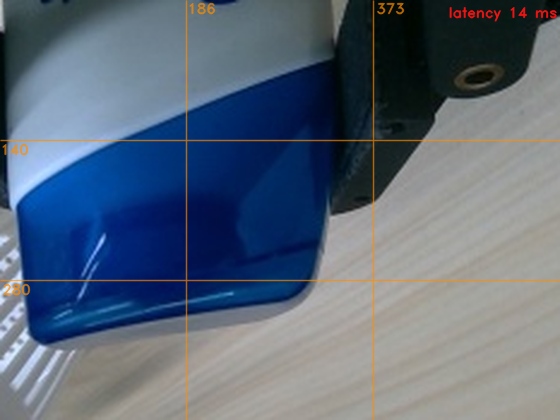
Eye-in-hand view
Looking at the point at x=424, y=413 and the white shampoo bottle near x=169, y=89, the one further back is the point at x=424, y=413.
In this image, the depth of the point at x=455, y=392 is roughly 252 millimeters.
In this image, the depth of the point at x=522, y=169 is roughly 194 millimeters.
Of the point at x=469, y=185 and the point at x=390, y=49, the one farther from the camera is the point at x=469, y=185.
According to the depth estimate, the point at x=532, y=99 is 182 millimeters from the camera.
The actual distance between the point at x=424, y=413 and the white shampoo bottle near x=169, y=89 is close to 238 millimeters.
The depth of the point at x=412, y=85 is 72 millimeters.
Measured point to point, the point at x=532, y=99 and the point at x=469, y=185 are 36 millimeters apart.
